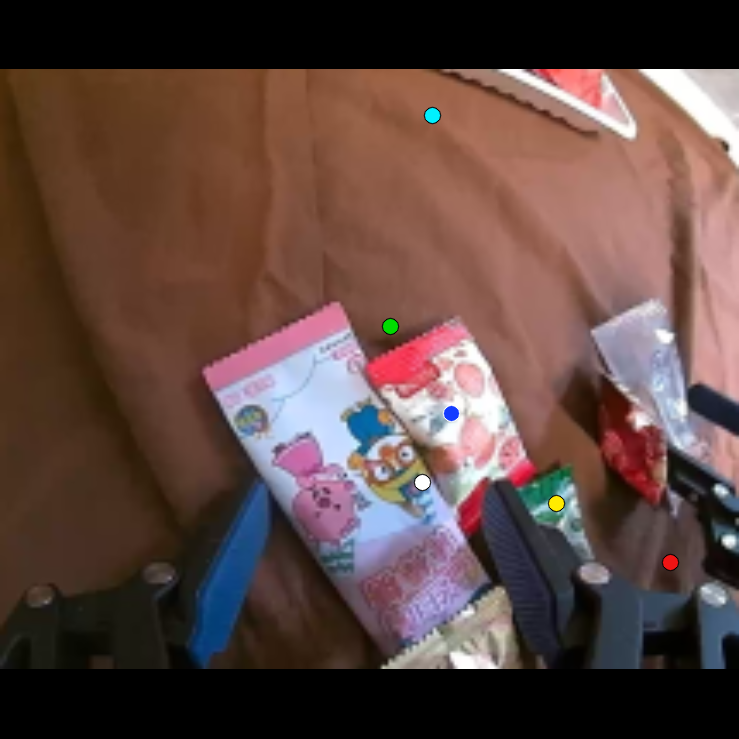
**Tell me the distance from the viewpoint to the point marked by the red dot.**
about 0.212 m

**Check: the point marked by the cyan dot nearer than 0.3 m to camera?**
yes

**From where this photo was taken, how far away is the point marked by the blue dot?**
about 0.165 m

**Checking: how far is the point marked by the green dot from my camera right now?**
about 0.177 m

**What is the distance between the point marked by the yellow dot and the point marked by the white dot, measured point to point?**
about 0.070 m

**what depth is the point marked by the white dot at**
about 0.155 m

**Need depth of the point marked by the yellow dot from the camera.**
about 0.174 m

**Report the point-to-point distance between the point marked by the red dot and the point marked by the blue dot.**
about 0.203 m

